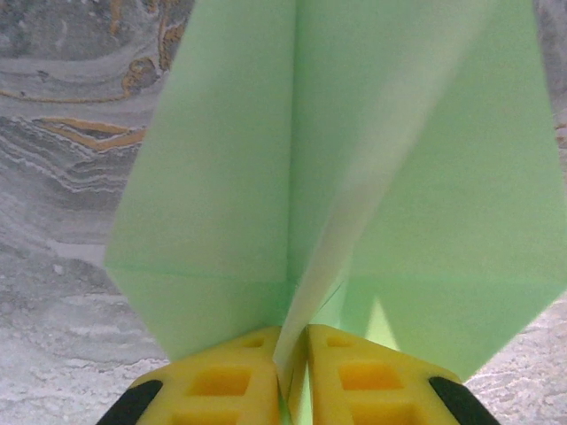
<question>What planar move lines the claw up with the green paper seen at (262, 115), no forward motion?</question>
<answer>0.8 cm to the left; 5.6 cm up</answer>
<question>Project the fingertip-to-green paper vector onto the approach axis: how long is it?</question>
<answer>roughly 2.0 cm</answer>
